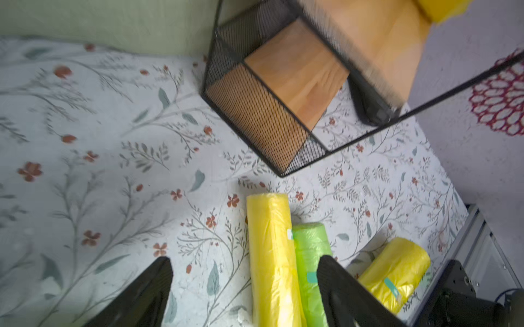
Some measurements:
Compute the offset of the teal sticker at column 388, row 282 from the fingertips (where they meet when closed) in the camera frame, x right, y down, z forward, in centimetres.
18.4, 9.8, 14.6
